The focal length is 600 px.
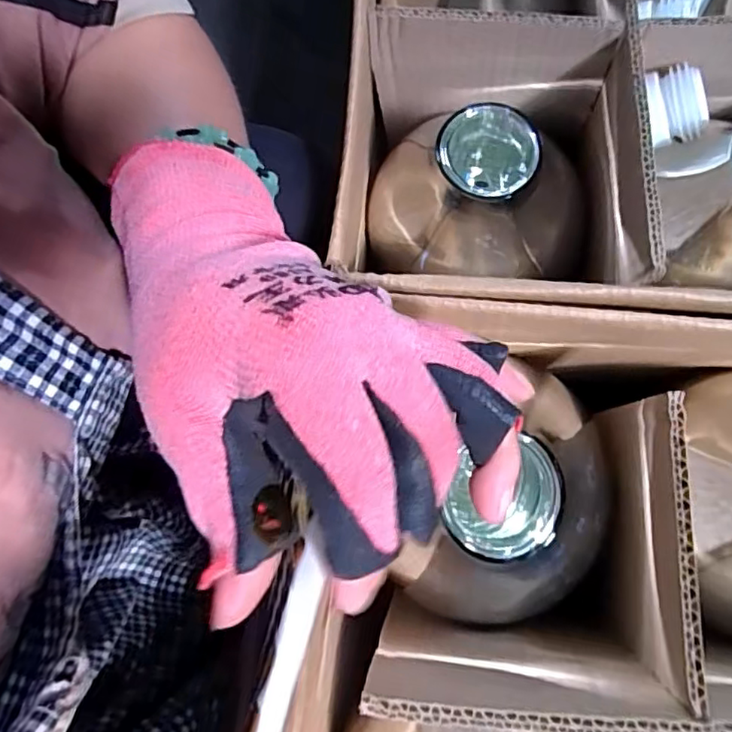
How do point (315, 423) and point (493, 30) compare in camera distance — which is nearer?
point (315, 423)

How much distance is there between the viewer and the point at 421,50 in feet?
1.005

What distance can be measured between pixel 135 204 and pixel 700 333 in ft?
0.751

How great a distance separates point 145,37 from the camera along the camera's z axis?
0.263 metres

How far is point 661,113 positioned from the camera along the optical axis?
290 millimetres

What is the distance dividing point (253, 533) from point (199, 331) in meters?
0.052

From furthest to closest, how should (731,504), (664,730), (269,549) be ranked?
(731,504) → (664,730) → (269,549)

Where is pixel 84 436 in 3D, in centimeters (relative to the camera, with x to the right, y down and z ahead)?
(-11.9, 2.7, 28.3)

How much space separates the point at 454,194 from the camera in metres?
0.297

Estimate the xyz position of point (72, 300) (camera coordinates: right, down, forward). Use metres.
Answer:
(-0.124, -0.031, 0.273)

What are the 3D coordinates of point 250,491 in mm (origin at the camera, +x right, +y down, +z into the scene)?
(-28, 30, 167)

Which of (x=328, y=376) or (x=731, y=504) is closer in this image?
(x=328, y=376)

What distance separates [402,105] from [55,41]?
0.197m

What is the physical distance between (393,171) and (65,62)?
0.170 metres

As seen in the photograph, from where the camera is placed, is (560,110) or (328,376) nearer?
(328,376)

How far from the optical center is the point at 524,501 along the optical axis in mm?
250

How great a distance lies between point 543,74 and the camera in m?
0.311

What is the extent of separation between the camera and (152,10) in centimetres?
26.6

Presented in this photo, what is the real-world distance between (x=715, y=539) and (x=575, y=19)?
268 millimetres

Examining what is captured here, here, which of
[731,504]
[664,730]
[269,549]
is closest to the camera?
[269,549]

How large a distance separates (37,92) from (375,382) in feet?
0.674

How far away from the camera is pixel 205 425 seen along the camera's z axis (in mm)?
165

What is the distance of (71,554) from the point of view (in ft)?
0.919
